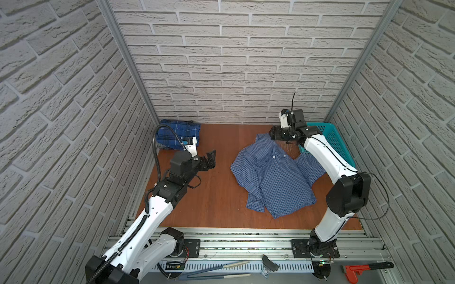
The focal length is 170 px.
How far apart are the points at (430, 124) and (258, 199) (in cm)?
71.1
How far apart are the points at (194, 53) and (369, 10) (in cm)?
81.7
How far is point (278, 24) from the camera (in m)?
0.787
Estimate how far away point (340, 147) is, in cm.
103.3
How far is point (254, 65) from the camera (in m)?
0.948
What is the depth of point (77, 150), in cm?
60.0
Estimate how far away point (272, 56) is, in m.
0.902
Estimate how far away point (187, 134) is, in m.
1.089
